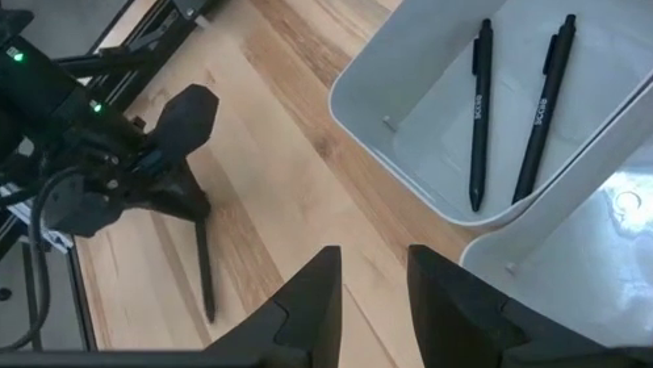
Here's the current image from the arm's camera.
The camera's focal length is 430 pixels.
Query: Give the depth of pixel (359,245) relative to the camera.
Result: 32.4 cm.
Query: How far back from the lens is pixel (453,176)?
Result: 29.8 cm.
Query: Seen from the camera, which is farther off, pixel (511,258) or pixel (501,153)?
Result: Pixel (501,153).
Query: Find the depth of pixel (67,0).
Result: 303.8 cm.
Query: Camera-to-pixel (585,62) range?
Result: 27.3 cm.
